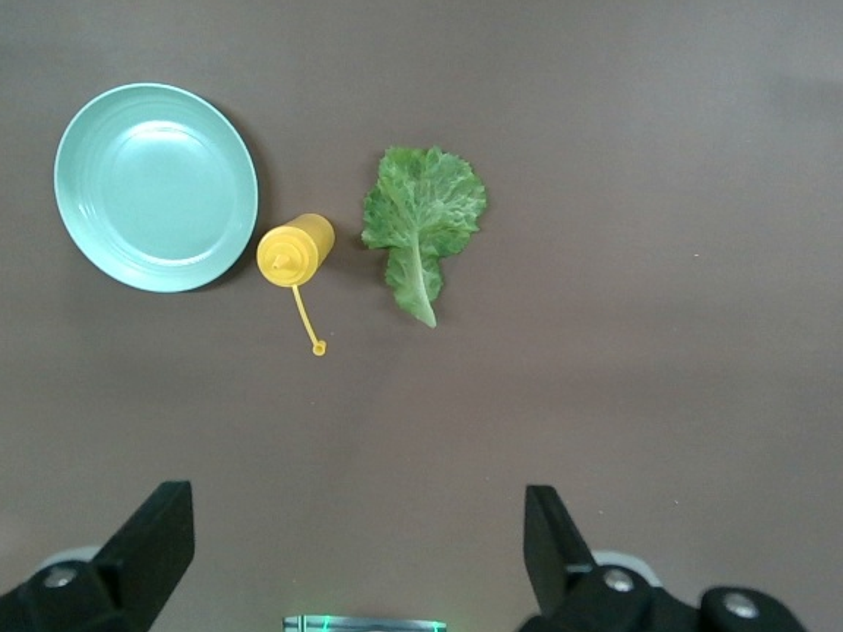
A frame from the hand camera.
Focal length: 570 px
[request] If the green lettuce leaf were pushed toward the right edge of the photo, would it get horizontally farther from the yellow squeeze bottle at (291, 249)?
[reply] Yes
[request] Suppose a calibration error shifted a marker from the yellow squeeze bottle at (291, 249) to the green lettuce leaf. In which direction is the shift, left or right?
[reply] Right
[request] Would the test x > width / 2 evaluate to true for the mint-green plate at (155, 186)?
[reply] No
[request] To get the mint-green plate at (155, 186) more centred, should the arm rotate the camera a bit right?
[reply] No
